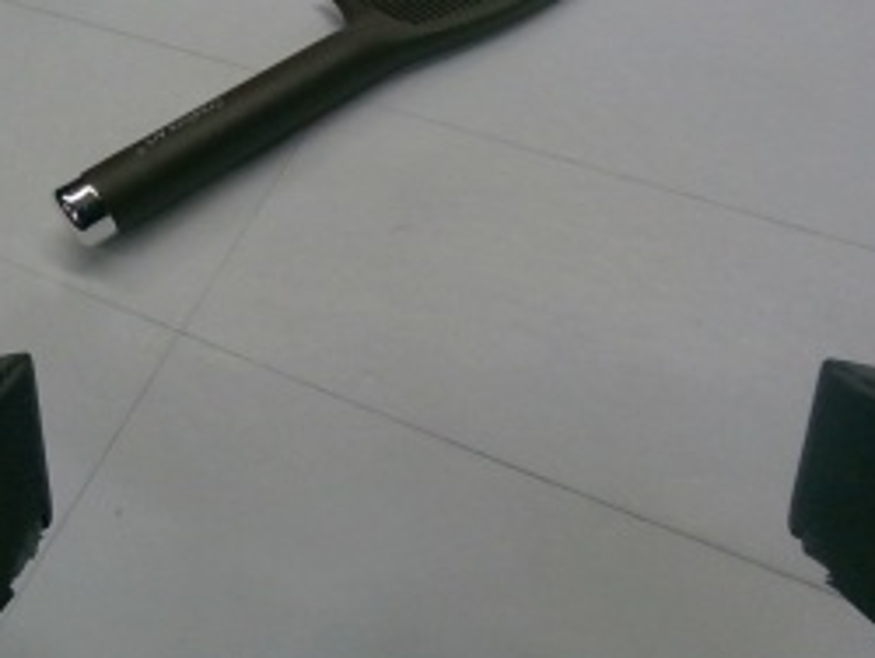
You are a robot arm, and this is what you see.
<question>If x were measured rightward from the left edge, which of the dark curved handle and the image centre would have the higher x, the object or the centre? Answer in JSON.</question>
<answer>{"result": "the centre"}</answer>
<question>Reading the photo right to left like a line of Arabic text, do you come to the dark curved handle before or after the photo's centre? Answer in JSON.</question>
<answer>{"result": "after"}</answer>
